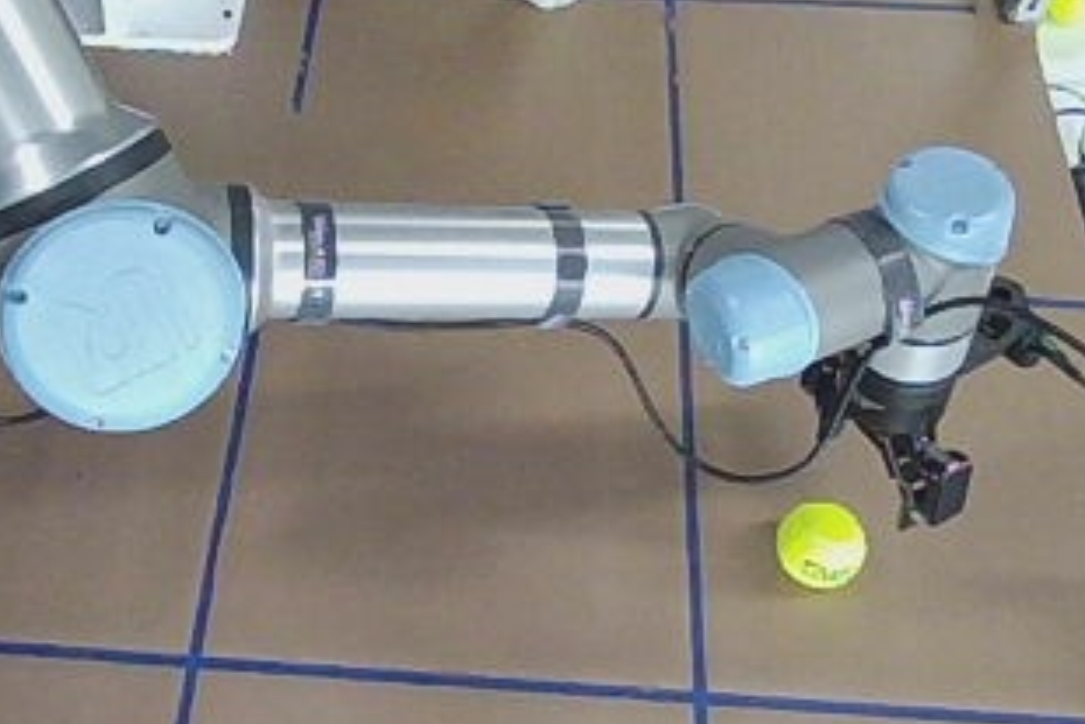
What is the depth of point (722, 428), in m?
1.14
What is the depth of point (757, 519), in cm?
109.5
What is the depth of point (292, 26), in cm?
143.9
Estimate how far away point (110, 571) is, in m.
1.06
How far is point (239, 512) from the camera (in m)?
1.10
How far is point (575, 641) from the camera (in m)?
1.03
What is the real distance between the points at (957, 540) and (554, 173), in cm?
51.1
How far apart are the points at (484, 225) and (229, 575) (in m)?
0.41
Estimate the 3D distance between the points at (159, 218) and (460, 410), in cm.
58.5
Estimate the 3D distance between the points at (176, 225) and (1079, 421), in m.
0.89
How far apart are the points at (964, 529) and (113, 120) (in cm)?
80.6
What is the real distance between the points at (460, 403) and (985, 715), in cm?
49.0
